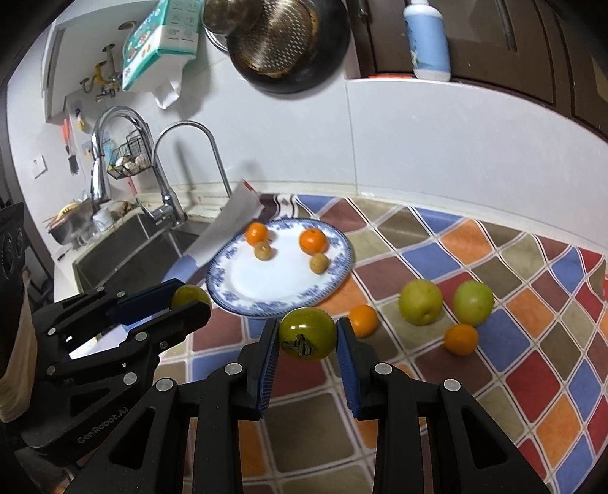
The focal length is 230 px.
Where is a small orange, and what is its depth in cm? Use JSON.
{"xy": [461, 338], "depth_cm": 18.1}
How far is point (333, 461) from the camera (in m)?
0.140
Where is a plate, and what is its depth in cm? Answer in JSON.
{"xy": [246, 285], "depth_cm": 32.4}
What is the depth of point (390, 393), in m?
0.063
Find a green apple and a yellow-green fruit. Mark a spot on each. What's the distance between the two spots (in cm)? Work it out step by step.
Green apple: at (421, 299), depth ~ 21.0 cm
Yellow-green fruit: at (307, 331), depth ~ 10.7 cm
Offset in the image plane ~ 11.2 cm
Depth offset = 21.0 - 10.7 = 10.3 cm
Straight-line distance = sqrt(offset in the image plane**2 + depth offset**2) = sqrt(11.2**2 + 10.3**2) = 15.2 cm
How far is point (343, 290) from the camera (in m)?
0.290
